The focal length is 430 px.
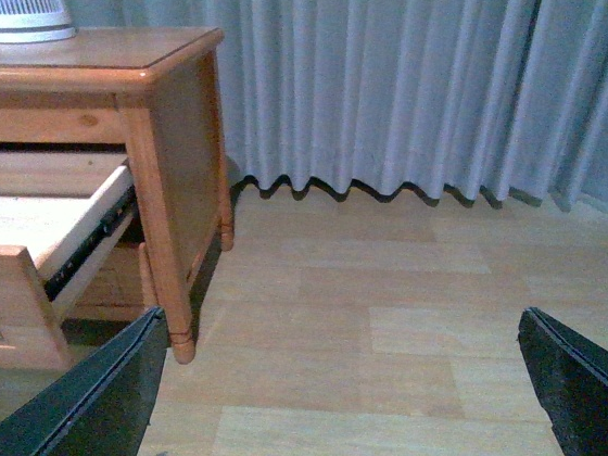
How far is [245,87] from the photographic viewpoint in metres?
1.09

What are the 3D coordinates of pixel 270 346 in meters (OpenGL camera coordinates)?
(-0.061, -0.220, -0.800)

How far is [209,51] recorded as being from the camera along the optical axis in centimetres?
72.8

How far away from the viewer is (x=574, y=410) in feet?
0.27

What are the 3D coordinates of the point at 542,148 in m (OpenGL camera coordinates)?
(0.655, 0.219, -1.176)

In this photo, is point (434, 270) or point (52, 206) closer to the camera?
point (52, 206)

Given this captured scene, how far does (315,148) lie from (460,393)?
28.58 inches

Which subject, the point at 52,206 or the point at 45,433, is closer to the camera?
the point at 45,433

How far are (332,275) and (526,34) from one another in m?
0.73

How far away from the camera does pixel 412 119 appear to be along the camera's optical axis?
1154 mm

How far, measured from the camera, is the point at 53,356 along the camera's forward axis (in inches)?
14.90

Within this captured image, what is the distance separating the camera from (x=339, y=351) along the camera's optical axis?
793 mm

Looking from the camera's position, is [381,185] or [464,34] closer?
[464,34]

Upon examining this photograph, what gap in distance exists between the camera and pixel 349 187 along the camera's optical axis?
4.405ft

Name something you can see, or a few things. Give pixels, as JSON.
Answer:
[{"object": "nightstand", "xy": [89, 70]}]

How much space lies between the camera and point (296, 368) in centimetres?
75.7

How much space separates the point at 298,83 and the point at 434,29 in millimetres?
348

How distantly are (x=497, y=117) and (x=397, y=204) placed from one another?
35.4cm
